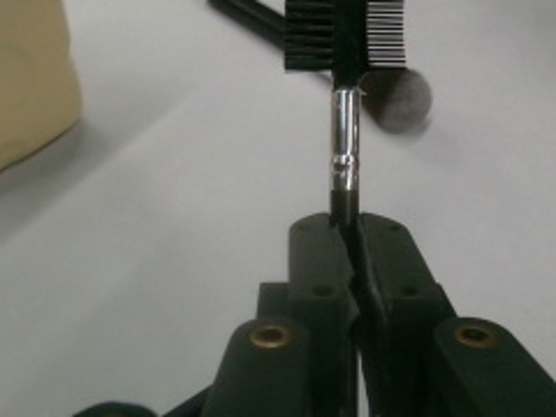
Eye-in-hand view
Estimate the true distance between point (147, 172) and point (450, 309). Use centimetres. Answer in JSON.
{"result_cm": 17.9}
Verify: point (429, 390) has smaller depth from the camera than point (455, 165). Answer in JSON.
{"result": true}
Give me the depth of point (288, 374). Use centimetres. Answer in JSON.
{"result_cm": 6.4}
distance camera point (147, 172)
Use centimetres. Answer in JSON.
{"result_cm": 23.1}
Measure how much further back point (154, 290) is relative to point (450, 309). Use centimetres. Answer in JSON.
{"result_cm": 11.6}
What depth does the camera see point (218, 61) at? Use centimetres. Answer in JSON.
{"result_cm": 29.2}
